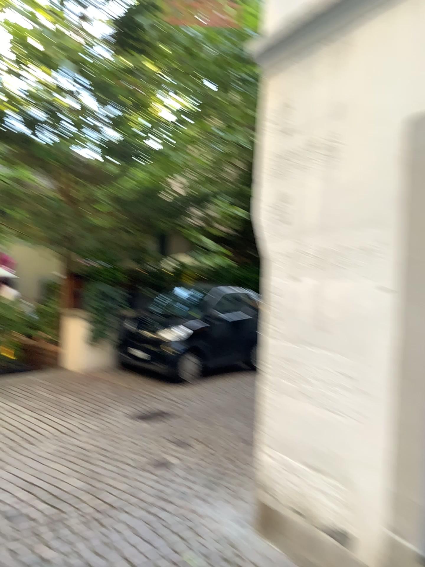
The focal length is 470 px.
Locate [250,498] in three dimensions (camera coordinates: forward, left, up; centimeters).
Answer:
(310, -25, -145)

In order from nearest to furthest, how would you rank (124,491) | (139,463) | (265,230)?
(265,230) < (124,491) < (139,463)

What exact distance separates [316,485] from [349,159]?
63.1 inches

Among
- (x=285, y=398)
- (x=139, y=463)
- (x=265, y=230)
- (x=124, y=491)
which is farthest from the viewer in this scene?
(x=139, y=463)

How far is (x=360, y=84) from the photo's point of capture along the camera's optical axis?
2227 millimetres

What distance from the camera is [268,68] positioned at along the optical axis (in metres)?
2.83

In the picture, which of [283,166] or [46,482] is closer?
[283,166]

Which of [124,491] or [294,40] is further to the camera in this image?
[124,491]

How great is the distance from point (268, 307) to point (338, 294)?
0.52 m

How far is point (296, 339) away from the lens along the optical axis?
2.51 meters

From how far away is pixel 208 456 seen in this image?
4.00 m

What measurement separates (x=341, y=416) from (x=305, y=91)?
1.70 m

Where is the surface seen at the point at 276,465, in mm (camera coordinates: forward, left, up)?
(2613, -359, -1037)

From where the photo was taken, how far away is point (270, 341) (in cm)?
268

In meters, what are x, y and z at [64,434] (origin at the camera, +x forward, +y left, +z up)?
(4.45, 1.39, -1.47)

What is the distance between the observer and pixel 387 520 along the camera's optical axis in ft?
6.52

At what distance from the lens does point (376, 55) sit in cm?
216

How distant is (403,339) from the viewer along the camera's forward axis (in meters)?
1.95

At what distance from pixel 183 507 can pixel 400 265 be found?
2072mm

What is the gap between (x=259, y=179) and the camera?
9.40 feet

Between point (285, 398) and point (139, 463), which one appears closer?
point (285, 398)

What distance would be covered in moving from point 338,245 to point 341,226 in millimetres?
97

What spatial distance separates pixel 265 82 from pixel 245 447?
3.08 metres
